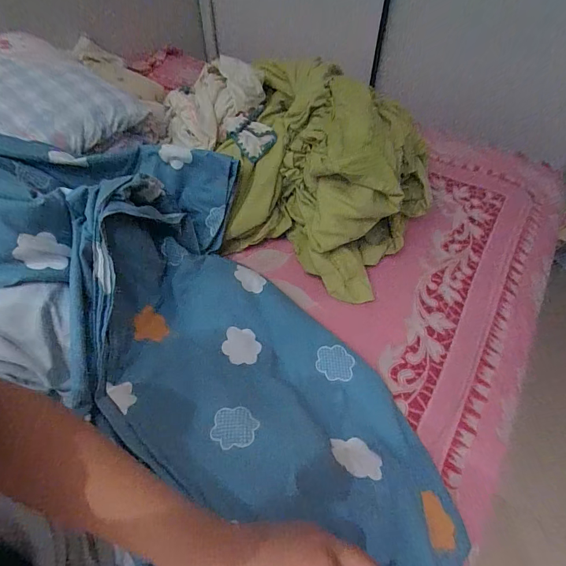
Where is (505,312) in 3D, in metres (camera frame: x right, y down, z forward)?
(0.414, 0.055, 0.680)

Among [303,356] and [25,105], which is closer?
[303,356]

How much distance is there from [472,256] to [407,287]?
0.571 feet

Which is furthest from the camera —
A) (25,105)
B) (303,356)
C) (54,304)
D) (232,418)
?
(25,105)

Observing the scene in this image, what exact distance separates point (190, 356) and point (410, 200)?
0.544 metres

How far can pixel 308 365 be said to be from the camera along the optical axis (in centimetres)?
57.0

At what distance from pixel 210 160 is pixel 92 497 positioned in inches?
22.41

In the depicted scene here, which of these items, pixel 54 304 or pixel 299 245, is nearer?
pixel 54 304

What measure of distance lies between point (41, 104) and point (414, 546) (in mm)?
844

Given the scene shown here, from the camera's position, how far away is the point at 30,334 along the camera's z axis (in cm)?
46.1

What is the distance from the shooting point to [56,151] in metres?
0.609

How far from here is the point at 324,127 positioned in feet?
2.193

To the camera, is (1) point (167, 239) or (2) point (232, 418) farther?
(1) point (167, 239)

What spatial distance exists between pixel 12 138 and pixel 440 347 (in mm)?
785

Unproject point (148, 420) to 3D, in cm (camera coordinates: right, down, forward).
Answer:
(-15.6, 15.9, 42.3)

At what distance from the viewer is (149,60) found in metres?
1.467

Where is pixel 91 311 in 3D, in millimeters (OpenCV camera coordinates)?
(-258, 39, 492)

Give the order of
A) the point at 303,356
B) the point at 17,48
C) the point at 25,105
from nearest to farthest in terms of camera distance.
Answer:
the point at 303,356 < the point at 25,105 < the point at 17,48

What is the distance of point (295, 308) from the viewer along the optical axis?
663 millimetres

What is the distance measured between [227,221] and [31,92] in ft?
1.329

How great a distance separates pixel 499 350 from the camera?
64.4cm

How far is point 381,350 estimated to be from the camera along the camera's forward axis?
62.7cm

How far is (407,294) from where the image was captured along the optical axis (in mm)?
693
